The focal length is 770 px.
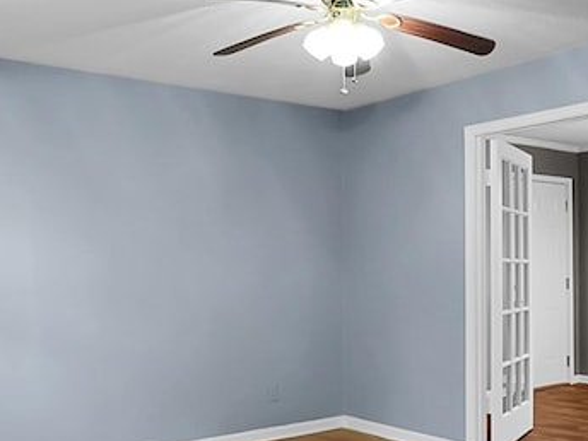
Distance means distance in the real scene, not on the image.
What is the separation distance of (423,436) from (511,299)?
3.55 ft

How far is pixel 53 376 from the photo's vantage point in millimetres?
4405

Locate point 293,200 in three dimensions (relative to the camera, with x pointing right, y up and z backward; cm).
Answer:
(-1, 14, -554)

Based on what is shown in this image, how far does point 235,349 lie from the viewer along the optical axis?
5169 millimetres

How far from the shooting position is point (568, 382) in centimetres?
772

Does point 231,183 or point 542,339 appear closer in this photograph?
point 231,183

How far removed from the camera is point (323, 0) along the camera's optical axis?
10.1 feet

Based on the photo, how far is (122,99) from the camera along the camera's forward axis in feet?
15.6

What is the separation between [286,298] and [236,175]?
94cm

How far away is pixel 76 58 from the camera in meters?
4.34

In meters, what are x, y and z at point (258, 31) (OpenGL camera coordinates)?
(-0.17, 0.94, -3.85)

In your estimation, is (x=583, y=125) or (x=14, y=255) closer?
(x=14, y=255)

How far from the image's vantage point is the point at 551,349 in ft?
25.0

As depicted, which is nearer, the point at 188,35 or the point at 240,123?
the point at 188,35

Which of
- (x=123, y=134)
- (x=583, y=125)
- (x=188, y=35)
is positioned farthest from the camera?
(x=583, y=125)

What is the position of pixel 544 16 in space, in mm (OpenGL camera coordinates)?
(1181, 962, -3656)

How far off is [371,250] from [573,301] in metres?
3.30

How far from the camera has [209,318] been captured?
506cm

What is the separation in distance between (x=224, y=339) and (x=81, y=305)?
1.03m

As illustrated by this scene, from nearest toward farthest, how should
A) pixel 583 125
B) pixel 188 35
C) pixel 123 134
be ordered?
pixel 188 35 → pixel 123 134 → pixel 583 125

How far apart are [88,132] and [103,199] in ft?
1.33

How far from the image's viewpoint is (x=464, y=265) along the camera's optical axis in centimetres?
481

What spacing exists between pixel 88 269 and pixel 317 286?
1761 mm
